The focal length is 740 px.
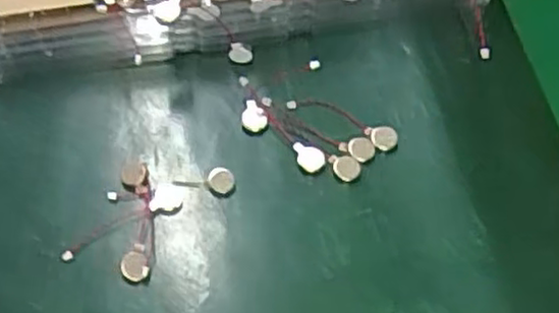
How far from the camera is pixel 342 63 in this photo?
29.7cm

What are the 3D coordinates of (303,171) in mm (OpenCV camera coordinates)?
(9, 6, 277)

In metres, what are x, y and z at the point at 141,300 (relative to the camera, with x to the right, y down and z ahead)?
(-0.047, 0.049, 0.250)

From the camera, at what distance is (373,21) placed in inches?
11.71

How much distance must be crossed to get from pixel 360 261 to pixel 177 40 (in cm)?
11.1

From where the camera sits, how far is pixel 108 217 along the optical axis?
264 mm

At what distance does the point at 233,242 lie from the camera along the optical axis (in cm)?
26.3

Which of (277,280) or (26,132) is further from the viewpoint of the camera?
(26,132)

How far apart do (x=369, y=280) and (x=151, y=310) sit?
7.5cm

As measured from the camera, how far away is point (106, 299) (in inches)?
9.77

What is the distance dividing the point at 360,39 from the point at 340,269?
97 mm

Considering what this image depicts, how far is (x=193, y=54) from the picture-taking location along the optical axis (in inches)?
11.58

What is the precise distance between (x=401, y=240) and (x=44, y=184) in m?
0.131

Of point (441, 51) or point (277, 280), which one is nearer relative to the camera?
point (277, 280)

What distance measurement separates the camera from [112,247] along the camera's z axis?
0.257 m

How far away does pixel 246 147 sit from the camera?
282mm

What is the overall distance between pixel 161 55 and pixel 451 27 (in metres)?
0.115

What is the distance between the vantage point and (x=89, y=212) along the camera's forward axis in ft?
0.866

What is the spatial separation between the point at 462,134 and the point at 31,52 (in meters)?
0.170

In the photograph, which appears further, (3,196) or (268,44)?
(268,44)

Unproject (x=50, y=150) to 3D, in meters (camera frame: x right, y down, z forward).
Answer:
(-0.087, -0.002, 0.276)
